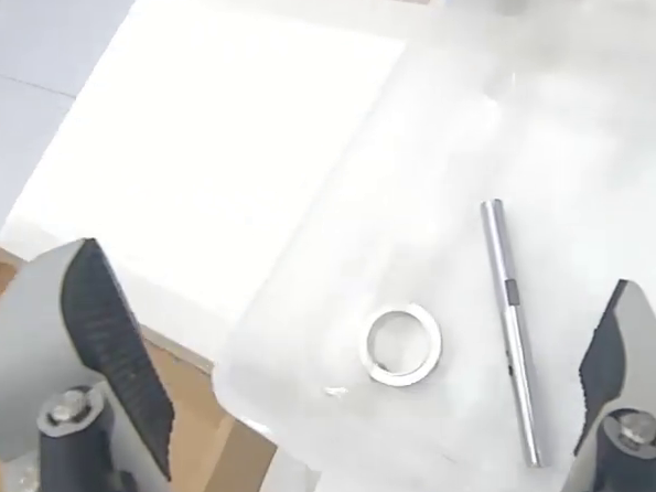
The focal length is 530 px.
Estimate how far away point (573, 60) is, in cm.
32.8
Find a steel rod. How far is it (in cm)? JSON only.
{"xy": [511, 328], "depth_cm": 29.0}
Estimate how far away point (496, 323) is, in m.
0.297
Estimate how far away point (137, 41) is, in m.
0.454
